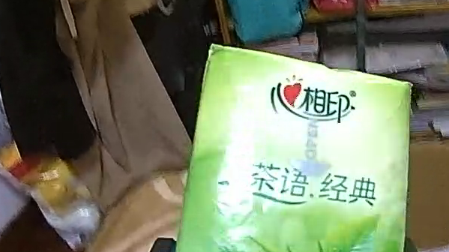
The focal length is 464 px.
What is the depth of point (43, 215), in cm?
118.7
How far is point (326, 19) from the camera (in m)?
1.01
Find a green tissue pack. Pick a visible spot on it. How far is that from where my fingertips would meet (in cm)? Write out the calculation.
Where the fingertips would meet: at (282, 250), depth ≈ 13.1 cm
Green tissue pack: at (291, 211), depth ≈ 9.7 cm
Ahead = object depth − fingertip depth = 9.7 − 13.1 = -3.4 cm
Right of the fingertips ≈ 0.2 cm
Down from the fingertips ≈ -1.7 cm
Straight-line distance = √(ahead² + right² + down²) = √((-3.4)² + 0.2² + (-1.7)²) = 3.8 cm
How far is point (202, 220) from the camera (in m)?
0.10
